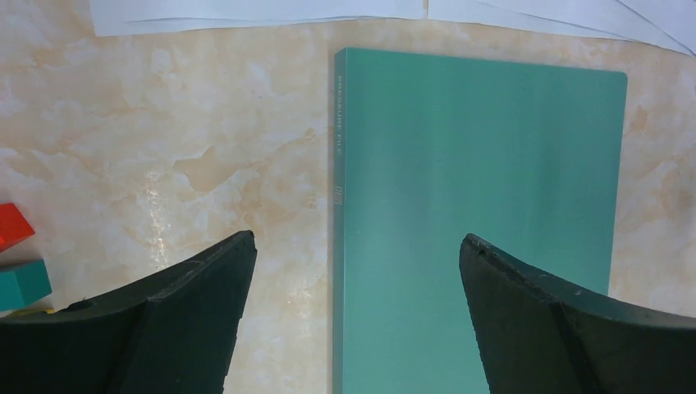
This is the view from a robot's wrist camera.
Horizontally speaking, is the teal block at pixel (25,285) right of the tool tip? Yes or no? no
Distance from the jaw tips to the teal block at pixel (25,285) along the approach axis? Round it. about 0.02 m
